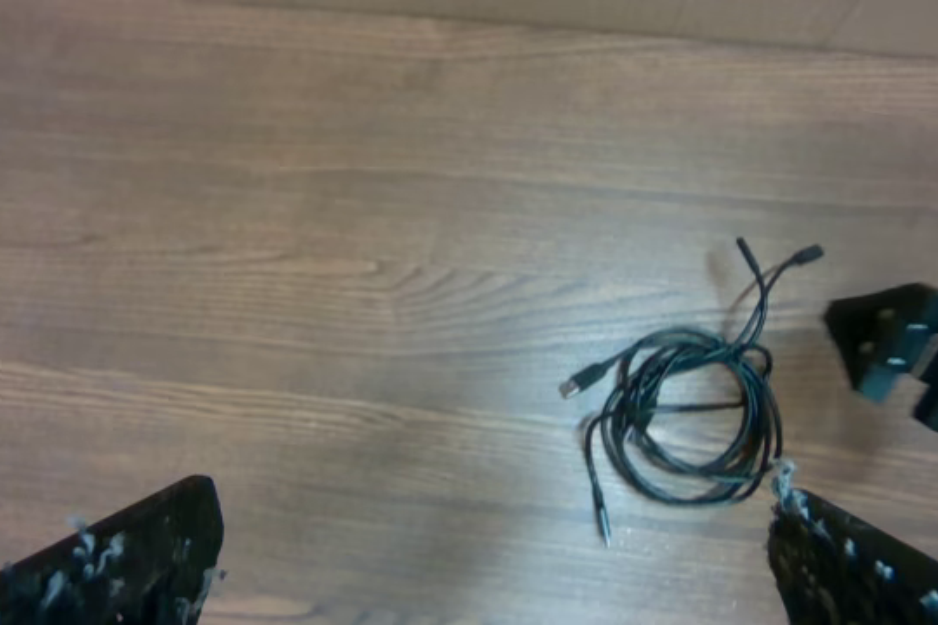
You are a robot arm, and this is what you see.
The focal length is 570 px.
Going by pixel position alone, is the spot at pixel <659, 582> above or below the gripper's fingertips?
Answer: below
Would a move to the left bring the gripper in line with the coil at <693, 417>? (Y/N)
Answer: N
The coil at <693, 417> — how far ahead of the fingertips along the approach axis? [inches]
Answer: 12.5 inches
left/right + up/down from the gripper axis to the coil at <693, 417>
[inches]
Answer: 6.3 inches to the right; 8.5 inches down
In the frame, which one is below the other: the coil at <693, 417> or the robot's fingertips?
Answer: the robot's fingertips
